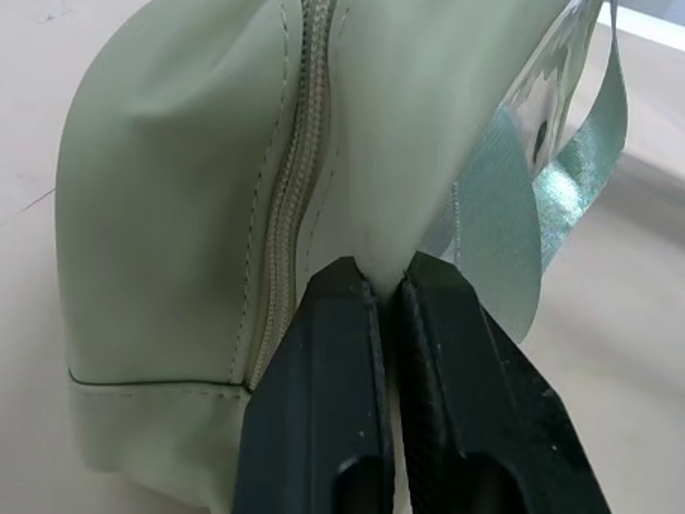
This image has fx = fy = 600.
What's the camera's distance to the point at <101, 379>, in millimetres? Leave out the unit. 128
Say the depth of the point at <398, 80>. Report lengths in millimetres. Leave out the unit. 86
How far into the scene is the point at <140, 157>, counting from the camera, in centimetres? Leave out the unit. 10.2
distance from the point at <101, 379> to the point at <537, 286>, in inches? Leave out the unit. 4.0
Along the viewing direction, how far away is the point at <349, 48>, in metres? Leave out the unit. 0.090
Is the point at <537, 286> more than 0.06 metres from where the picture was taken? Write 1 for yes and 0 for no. 1
